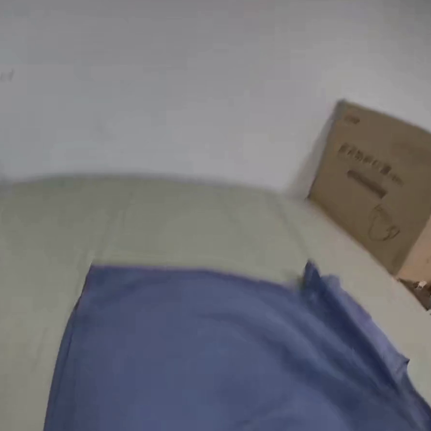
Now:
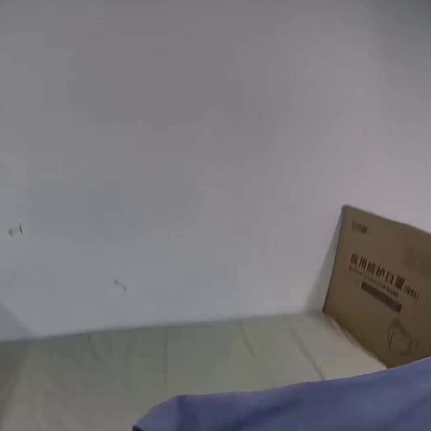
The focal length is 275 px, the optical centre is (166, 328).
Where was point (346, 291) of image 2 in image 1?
[332, 178]
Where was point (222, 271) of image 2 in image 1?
[204, 130]
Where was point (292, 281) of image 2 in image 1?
[278, 157]
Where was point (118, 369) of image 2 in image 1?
[84, 196]
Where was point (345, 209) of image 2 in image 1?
[340, 103]
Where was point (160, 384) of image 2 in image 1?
[123, 206]
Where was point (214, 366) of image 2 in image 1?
[182, 202]
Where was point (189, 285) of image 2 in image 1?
[169, 138]
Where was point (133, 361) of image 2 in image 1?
[101, 192]
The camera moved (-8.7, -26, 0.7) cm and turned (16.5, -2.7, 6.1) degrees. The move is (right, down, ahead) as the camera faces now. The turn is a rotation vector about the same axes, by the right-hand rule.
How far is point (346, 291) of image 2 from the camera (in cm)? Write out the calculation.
Same point in image 1: (332, 178)
Lens distortion: too large to triangulate
Depth by eye ≈ 101.2 cm
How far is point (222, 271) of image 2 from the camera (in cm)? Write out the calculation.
Same point in image 1: (204, 130)
Lens distortion: too large to triangulate
Depth by eye ≈ 98.1 cm
